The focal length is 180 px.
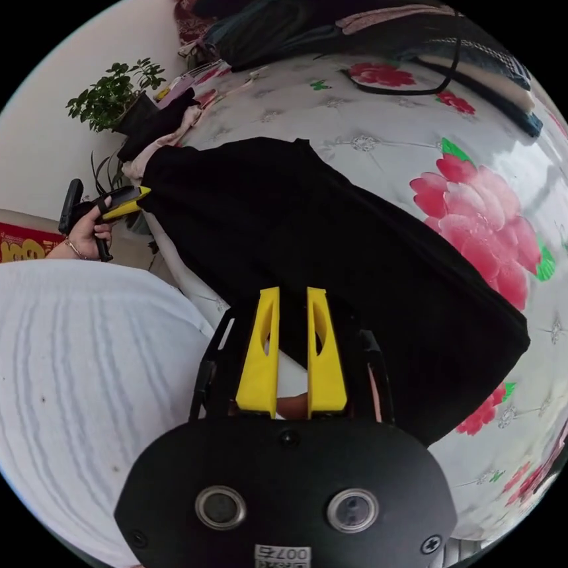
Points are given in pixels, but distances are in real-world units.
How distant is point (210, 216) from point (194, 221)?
0.036 m

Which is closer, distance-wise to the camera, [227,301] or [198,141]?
[227,301]

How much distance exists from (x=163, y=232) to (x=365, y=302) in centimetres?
38.1

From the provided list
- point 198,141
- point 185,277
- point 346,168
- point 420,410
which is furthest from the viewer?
point 198,141

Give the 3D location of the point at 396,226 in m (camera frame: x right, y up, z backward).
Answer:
(0.117, 0.061, -0.169)

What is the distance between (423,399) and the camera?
0.445 feet

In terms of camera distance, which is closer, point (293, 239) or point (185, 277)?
point (293, 239)

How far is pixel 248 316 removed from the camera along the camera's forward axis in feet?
0.308

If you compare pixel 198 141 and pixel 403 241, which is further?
pixel 198 141

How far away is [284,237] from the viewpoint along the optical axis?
202 mm

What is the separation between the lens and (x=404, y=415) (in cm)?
13.9

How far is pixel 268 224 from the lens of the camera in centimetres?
21.2

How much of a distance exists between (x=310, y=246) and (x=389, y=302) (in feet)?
0.325

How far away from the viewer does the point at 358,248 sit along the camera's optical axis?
17.9 centimetres

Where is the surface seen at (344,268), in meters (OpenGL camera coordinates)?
(0.061, 0.016, -0.181)

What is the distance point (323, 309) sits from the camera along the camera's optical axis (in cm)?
9.7

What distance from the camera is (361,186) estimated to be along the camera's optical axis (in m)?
0.197

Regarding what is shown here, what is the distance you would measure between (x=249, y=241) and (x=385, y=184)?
179 millimetres

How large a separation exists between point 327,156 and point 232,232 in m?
0.168

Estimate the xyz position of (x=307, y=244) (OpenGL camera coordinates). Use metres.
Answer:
(0.025, 0.042, -0.194)

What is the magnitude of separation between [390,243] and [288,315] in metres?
0.131

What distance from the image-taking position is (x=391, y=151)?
0.187 m

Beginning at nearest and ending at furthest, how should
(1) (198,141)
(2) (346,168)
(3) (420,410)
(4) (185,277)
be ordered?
(3) (420,410) → (2) (346,168) → (4) (185,277) → (1) (198,141)
